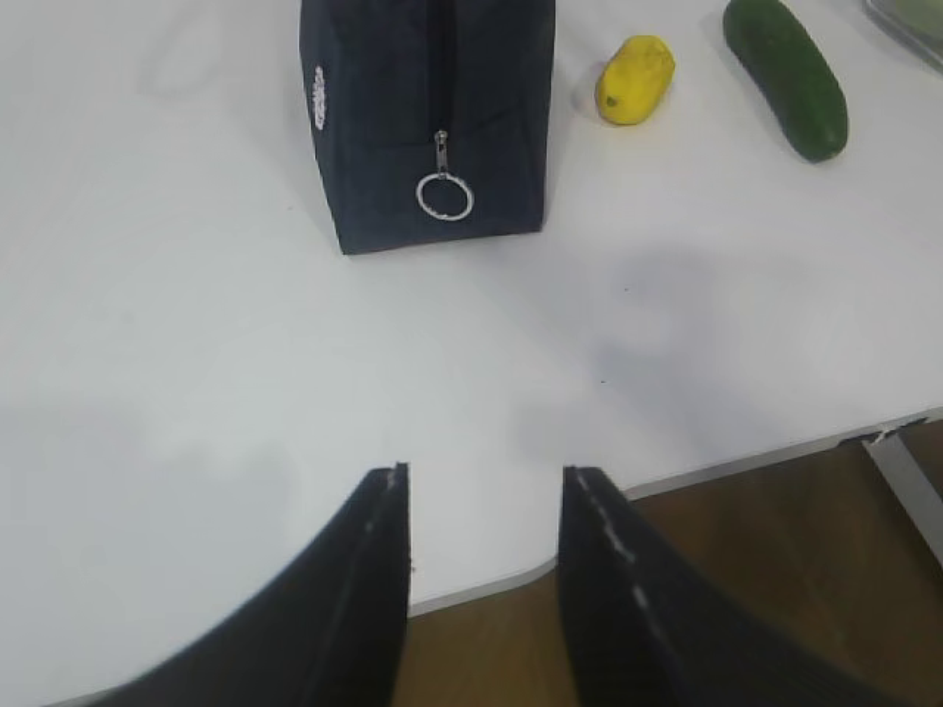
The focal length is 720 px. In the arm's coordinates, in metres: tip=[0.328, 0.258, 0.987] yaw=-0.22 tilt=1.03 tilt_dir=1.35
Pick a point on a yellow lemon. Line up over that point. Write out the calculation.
Yellow lemon: at (637, 77)
Spot straight below the gripper: below the image
Error right in the image ≈ 0.102 m
Error up in the image ≈ 0.369 m
Image right, in the arm's axes = (cos(yaw), sin(yaw)) = (cos(-0.22), sin(-0.22)) = (0.976, -0.218)
Image up, in the arm's axes = (-sin(yaw), cos(yaw)) = (0.218, 0.976)
Move = error right × image right + error up × image up = 0.102 × (0.976, -0.218) + 0.369 × (0.218, 0.976) = (0.180, 0.338) m
Goal = tip + move = (0.328, 0.258) + (0.180, 0.338) = (0.508, 0.596) m
Distance to move = √(0.180² + 0.338²) = 0.383 m
Already lined up (within 0.02 m)? 0.383 ≥ 0.02, so no
